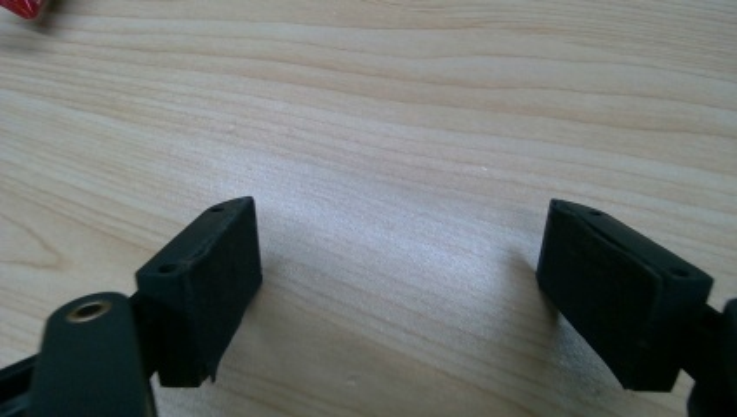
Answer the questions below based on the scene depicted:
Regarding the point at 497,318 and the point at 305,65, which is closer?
the point at 497,318

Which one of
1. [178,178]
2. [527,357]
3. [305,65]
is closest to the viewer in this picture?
[527,357]

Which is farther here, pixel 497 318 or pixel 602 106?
pixel 602 106

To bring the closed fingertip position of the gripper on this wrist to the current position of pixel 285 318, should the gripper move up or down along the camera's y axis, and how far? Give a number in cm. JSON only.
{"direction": "down", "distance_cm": 2.3}

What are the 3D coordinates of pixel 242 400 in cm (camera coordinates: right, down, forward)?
(-3.3, 5.1, 10.0)

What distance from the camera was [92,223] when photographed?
0.385 ft

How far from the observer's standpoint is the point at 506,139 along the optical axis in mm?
133

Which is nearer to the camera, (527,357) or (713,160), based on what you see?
(527,357)

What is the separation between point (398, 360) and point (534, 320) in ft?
0.135

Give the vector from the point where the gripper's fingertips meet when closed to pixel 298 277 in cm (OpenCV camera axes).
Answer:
(-3.0, 1.2, 0.1)

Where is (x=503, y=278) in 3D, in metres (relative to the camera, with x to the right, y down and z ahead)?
(0.041, 0.021, 0.113)

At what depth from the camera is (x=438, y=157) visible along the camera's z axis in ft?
0.429

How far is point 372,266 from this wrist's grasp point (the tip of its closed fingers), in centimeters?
1.2

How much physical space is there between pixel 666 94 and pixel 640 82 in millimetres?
10

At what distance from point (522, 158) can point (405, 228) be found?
4.8 cm

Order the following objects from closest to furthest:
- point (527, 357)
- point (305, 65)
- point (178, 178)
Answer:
point (527, 357)
point (178, 178)
point (305, 65)

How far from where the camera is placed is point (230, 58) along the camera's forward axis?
0.491 feet

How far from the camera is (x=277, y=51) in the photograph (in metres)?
0.151

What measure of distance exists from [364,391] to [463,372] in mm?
28

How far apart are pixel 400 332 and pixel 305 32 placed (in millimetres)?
124

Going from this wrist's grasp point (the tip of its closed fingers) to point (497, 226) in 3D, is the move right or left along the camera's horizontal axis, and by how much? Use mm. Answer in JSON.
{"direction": "right", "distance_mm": 33}

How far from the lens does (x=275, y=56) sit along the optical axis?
150 mm

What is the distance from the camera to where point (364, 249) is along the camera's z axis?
0.117 metres

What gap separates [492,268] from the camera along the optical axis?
0.114 metres

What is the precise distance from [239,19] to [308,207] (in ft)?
0.309

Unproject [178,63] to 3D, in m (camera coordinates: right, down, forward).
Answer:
(-0.075, -0.058, 0.149)

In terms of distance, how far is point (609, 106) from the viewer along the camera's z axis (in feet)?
0.458
